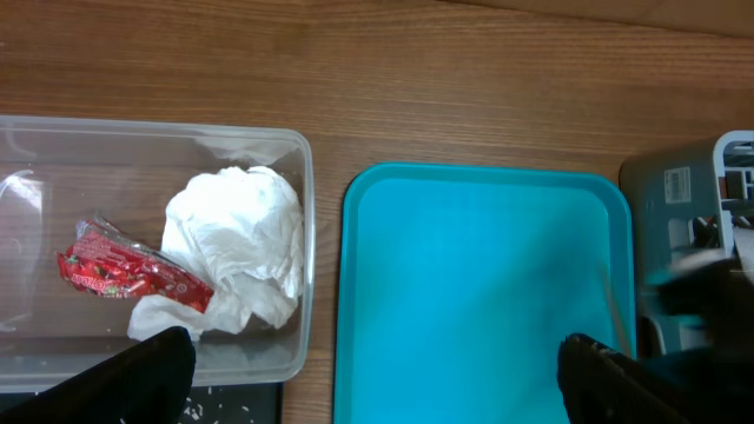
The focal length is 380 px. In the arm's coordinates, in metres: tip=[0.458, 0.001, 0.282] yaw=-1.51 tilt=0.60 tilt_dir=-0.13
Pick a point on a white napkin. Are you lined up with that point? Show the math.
White napkin: at (233, 225)
Spot straight below the gripper: (340, 287)
Error right in the image ≈ -0.098 m
Error up in the image ≈ 0.056 m
Image right, in the arm's axes = (cos(yaw), sin(yaw)) = (cos(-1.51), sin(-1.51)) = (0.061, -0.998)
Image up, in the arm's axes = (-sin(yaw), cos(yaw)) = (0.998, 0.061)
Move = error right × image right + error up × image up = -0.098 × (0.061, -0.998) + 0.056 × (0.998, 0.061) = (0.050, 0.101) m
Goal = tip + move = (0.458, 0.001) + (0.050, 0.101) = (0.508, 0.102) m
Length of the move = √(0.050² + 0.101²) = 0.113 m
Lined up (within 0.02 m)? 0.113 ≥ 0.02, so no
